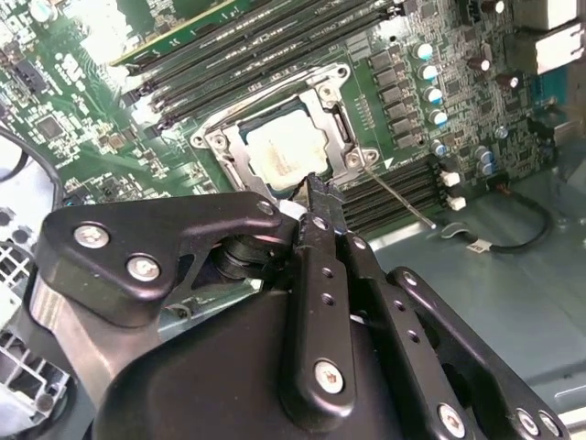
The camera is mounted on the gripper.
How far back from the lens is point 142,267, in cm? It's about 6.9 centimetres away.
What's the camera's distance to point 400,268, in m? It's about 0.123 metres away.
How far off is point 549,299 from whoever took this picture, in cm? It's about 18.0 centimetres away.
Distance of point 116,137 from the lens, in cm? Estimated at 21.5 centimetres.
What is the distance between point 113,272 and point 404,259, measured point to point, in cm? 21.2 centimetres
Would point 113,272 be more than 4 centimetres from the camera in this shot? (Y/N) Y.
